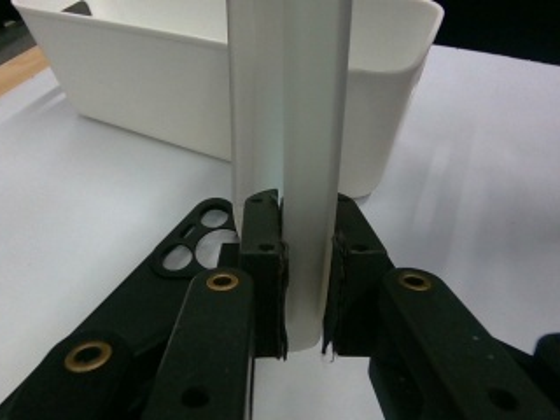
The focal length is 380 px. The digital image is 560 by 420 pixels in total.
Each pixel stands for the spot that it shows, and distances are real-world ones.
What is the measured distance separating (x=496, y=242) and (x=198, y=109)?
0.201 meters

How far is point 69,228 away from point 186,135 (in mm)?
101

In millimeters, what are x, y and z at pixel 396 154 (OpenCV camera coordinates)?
(85, -41, 285)

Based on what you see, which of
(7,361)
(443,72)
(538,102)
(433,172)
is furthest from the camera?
(443,72)

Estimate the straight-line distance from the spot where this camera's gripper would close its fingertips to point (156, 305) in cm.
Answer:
11.6

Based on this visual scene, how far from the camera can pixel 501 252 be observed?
0.228 meters

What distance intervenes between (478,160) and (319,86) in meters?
0.253

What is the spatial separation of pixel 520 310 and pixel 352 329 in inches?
6.50

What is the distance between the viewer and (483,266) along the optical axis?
221 mm

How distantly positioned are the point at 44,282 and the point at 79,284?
0.070 ft

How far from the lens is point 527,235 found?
23.6 cm

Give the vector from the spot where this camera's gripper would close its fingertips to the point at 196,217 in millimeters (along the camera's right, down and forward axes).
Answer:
(-55, 3, 117)

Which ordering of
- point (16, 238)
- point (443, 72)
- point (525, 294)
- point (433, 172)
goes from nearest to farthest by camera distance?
point (525, 294), point (16, 238), point (433, 172), point (443, 72)

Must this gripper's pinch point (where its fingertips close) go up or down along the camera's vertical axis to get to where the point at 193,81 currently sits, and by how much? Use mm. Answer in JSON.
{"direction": "up", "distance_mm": 80}

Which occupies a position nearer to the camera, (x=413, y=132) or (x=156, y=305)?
(x=156, y=305)

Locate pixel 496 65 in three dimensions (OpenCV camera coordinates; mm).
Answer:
(203, -136, 366)

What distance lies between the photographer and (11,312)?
201mm

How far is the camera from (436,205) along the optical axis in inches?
9.90

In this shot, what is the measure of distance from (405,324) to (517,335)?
16.8 cm

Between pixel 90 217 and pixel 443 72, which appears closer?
pixel 90 217

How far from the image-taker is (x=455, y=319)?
0.065 metres

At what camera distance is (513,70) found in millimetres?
360

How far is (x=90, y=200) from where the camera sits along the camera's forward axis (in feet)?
0.838

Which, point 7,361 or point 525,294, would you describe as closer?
point 7,361

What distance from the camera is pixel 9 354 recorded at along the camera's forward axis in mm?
186

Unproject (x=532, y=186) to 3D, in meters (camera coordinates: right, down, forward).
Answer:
(0.170, -0.016, 0.263)

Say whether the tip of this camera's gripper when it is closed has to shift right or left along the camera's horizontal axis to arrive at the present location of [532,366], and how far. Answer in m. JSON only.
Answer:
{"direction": "right", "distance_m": 0.036}
